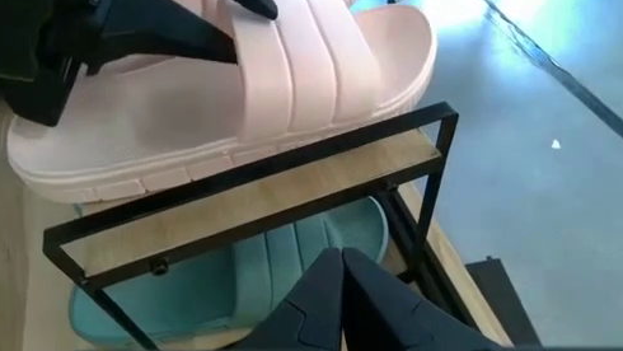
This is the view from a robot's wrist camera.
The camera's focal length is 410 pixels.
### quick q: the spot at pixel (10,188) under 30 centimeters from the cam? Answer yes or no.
No.

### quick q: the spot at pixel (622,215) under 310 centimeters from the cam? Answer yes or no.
Yes.

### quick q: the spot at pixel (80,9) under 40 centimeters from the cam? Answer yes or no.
Yes.

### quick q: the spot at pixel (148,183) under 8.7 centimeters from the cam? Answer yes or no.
No.

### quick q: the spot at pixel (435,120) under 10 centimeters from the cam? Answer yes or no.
No.

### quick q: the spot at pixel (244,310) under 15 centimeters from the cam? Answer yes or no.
No.

